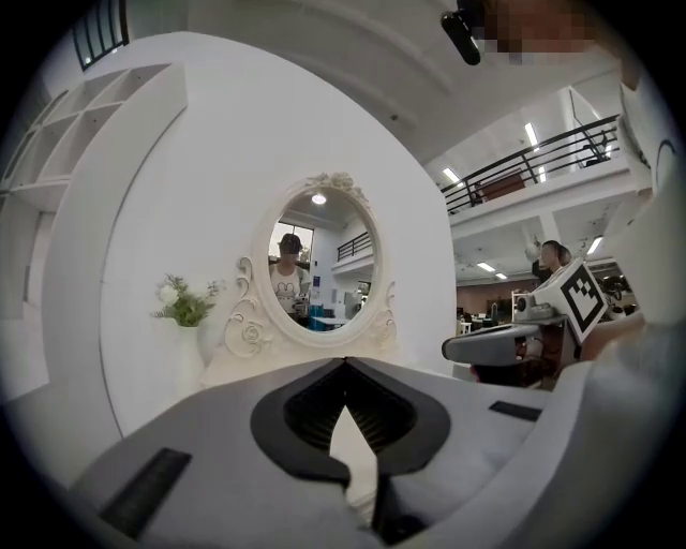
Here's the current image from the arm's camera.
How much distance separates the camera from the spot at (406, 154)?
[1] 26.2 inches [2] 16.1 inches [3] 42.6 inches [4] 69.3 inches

[3] 42.6 inches

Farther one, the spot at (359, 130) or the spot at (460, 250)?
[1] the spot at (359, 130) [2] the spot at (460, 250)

[2] the spot at (460, 250)

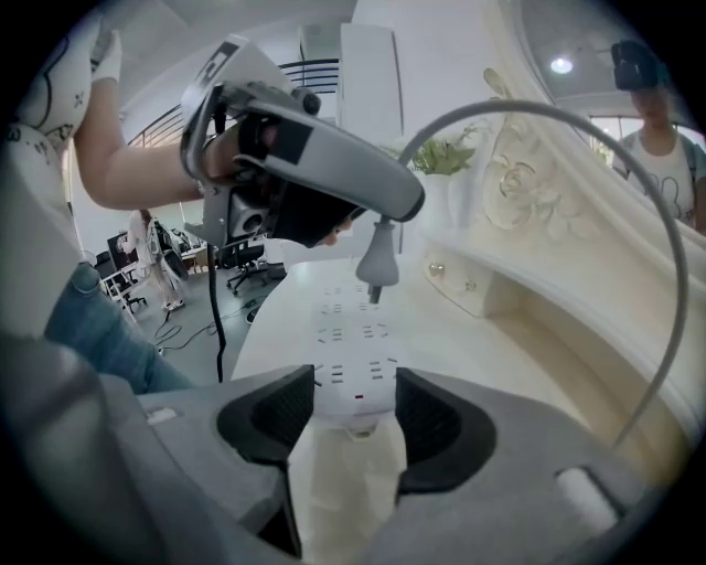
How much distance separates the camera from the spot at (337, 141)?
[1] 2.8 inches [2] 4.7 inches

[1] 2.8 inches

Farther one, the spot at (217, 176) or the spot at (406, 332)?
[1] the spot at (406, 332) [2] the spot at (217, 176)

[1] the spot at (406, 332)

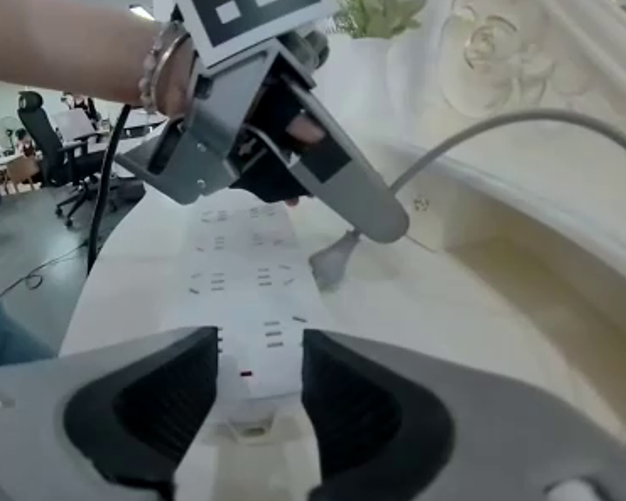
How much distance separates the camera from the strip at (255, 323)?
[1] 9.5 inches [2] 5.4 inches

[2] 5.4 inches

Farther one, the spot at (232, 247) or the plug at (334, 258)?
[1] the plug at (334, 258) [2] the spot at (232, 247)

[1] the plug at (334, 258)

